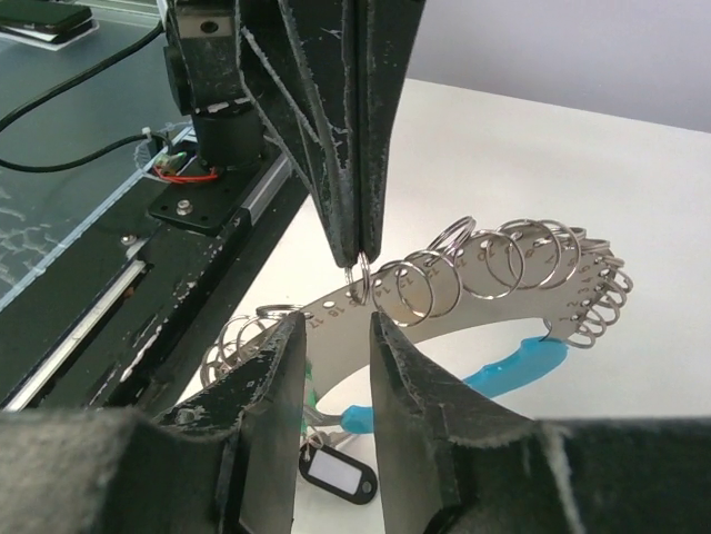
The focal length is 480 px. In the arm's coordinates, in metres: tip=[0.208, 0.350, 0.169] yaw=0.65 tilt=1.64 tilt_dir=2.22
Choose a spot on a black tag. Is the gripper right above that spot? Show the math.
Black tag: pixel (333, 472)
Spot straight below the gripper: (342, 495)
Offset right in the picture: about -0.005 m
Offset up in the picture: about 0.014 m
Picture right, in the arm's axes = (cos(yaw), sin(yaw)) = (cos(0.65), sin(0.65)) = (0.796, 0.605)
Picture up, in the arm's axes = (-sin(yaw), cos(yaw)) = (-0.605, 0.796)
Move = offset right * picture right + offset up * picture up = -0.005 * (0.796, 0.605) + 0.014 * (-0.605, 0.796) = (-0.012, 0.008) m
New position = tip + move = (0.208, 0.350) + (-0.012, 0.008) = (0.196, 0.358) m
Distance to move = sqrt((-0.012)^2 + 0.008^2) = 0.014 m
Lined up (within 0.02 m)? 0.014 < 0.02, so yes
